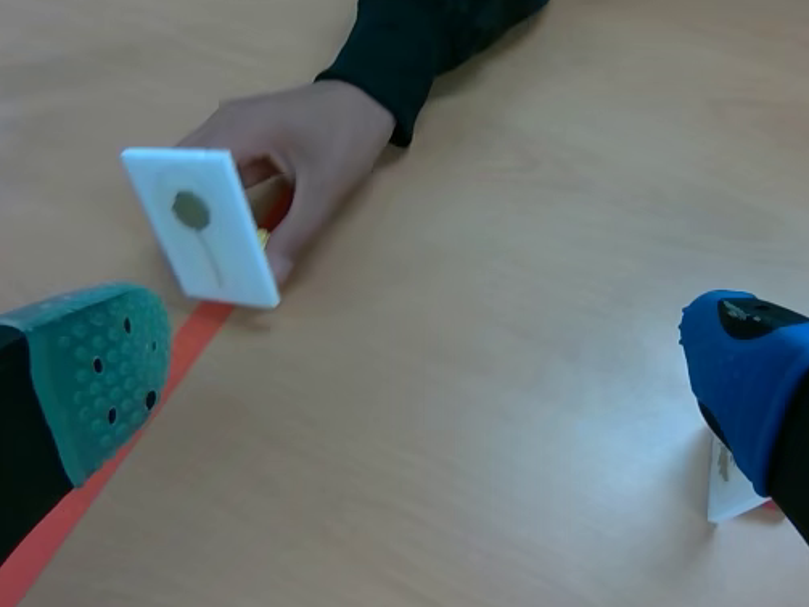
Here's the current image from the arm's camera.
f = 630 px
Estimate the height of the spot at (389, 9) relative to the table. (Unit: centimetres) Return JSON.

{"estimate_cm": 6.9}

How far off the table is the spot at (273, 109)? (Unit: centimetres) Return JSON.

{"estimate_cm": 7.2}

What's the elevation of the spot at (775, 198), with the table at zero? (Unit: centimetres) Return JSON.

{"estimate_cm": 0.0}

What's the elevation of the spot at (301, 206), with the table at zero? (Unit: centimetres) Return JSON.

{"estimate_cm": 4.4}

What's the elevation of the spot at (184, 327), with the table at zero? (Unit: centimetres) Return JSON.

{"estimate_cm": 0.0}

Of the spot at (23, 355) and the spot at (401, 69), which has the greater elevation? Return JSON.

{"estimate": "spot at (23, 355)"}

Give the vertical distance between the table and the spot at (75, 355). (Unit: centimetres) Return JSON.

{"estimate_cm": 22.8}

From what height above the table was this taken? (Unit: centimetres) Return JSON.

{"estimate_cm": 31.4}

